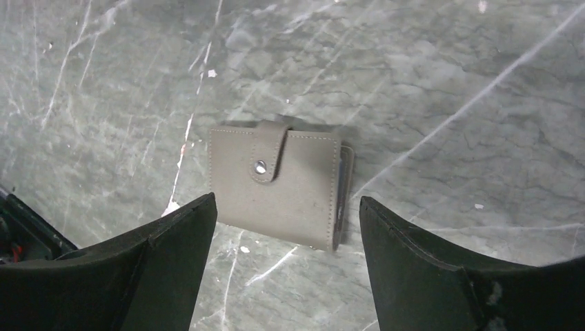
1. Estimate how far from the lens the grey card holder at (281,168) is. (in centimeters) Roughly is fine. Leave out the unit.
20
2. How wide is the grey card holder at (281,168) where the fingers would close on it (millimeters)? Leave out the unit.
106
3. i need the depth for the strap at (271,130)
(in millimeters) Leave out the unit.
200
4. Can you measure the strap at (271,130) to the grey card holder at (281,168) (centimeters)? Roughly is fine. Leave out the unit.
3
